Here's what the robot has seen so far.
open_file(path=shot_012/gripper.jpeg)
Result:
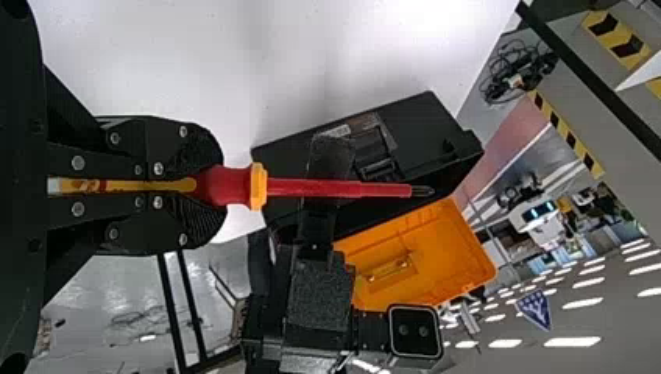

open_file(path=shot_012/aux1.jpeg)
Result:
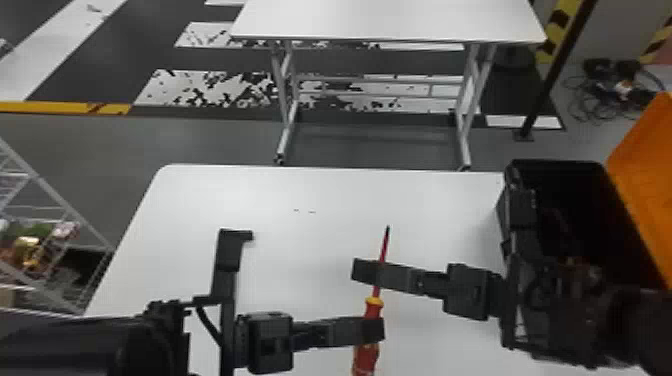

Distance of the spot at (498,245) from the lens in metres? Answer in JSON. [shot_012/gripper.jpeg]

{"answer_m": 6.91}

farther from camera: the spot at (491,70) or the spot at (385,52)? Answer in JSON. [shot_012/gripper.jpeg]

{"answer": "spot at (491,70)"}

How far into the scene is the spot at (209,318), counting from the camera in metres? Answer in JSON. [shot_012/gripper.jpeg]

{"answer_m": 4.95}

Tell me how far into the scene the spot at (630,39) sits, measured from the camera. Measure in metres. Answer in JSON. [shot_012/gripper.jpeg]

{"answer_m": 1.86}

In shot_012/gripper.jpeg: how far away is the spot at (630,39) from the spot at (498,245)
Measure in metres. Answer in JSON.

{"answer_m": 5.73}

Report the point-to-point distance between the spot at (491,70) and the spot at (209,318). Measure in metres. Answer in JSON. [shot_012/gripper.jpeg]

{"answer_m": 4.80}

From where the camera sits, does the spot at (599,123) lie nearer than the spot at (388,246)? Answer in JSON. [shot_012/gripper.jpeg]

{"answer": false}

